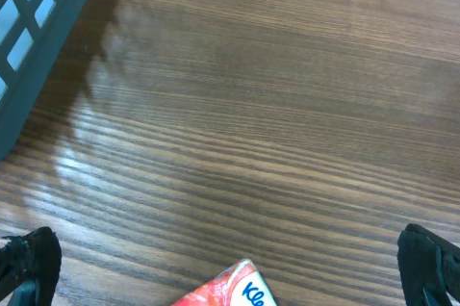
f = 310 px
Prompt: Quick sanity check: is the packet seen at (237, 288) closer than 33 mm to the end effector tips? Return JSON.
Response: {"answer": false}

